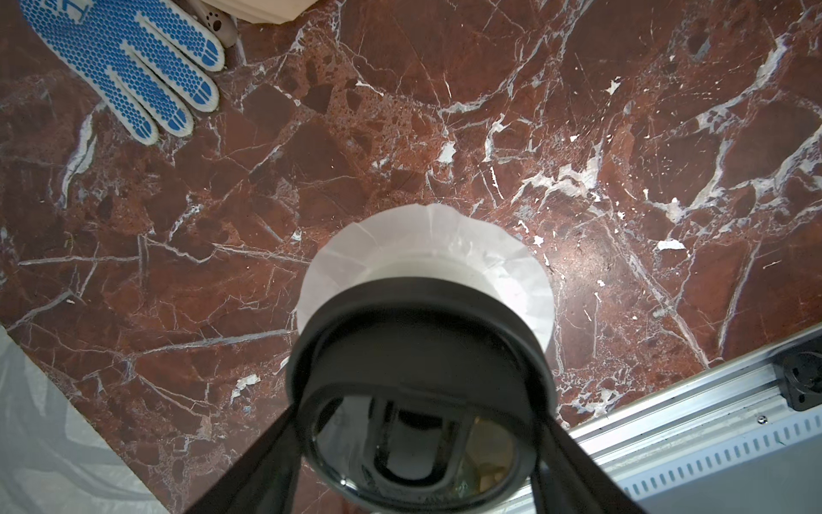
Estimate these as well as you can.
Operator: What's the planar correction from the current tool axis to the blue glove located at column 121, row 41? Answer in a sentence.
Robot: It's 26.1 centimetres to the left and 13.3 centimetres up in the gripper's frame.
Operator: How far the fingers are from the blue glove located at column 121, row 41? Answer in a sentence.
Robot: The gap is 38.7 centimetres.
